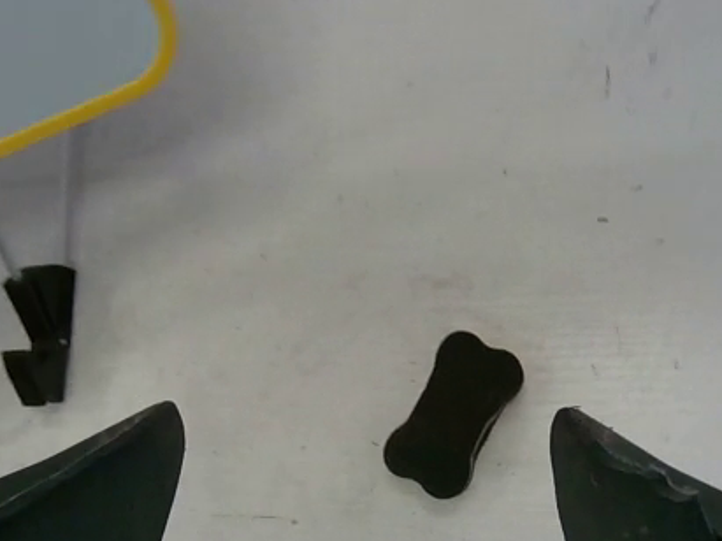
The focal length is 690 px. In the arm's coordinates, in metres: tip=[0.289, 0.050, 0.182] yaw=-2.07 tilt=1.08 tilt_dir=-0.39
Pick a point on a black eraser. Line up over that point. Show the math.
Black eraser: at (455, 413)
Spot straight below the gripper: (449, 446)
Offset right in the picture ≈ 0.004 m
Offset up in the picture ≈ 0.014 m
Picture right, in the arm's axes = (cos(yaw), sin(yaw)) = (cos(-2.07), sin(-2.07)) = (-0.479, -0.878)
Picture up, in the arm's axes = (-sin(yaw), cos(yaw)) = (0.878, -0.479)
Move = offset right × picture right + offset up × picture up = 0.004 × (-0.479, -0.878) + 0.014 × (0.878, -0.479) = (0.010, -0.010) m
Target = tip + move = (0.289, 0.050) + (0.010, -0.010) = (0.299, 0.040) m
Length of the move = √(0.010² + (-0.010)²) = 0.014 m
Lined up already (within 0.02 m)? 0.014 < 0.02, so yes
